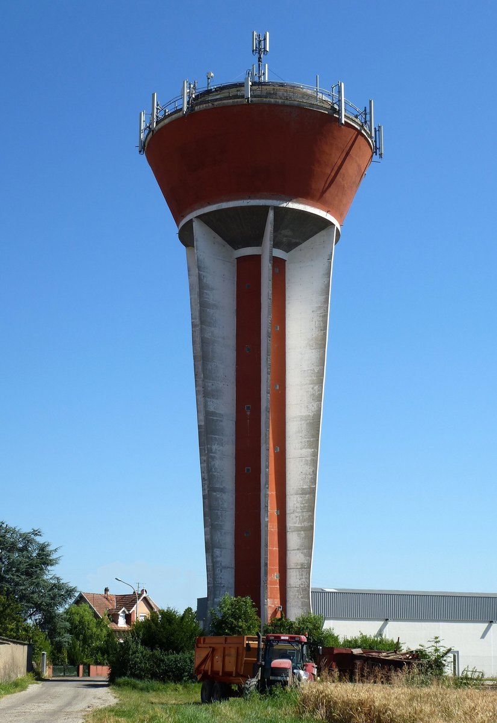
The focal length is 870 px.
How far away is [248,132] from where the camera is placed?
37406 millimetres

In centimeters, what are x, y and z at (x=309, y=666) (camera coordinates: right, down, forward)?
(168, 842, 2412)

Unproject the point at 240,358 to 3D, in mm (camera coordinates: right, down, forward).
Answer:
(-382, -150, 39625)

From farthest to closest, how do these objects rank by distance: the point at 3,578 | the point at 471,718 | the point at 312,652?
the point at 3,578
the point at 312,652
the point at 471,718

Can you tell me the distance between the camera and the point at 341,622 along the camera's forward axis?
4459cm

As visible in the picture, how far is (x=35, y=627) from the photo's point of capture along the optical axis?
4953cm

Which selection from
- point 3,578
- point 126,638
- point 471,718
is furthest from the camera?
point 3,578

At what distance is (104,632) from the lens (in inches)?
2379

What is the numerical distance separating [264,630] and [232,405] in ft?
32.5

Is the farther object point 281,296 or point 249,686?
point 281,296

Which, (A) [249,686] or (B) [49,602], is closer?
(A) [249,686]

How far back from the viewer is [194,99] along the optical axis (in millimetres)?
38500

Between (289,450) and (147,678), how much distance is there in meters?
11.1

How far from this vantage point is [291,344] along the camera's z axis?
3988 cm

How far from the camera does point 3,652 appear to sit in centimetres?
3541

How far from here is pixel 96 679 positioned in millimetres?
47594

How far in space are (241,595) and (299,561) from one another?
9.27 ft

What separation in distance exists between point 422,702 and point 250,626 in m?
18.6

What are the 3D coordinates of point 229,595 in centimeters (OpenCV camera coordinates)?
(-78, 976, 3644)

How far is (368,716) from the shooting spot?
16484 mm

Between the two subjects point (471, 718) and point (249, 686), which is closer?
point (471, 718)

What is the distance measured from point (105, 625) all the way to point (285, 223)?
35711 mm

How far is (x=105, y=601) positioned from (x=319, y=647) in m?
48.9
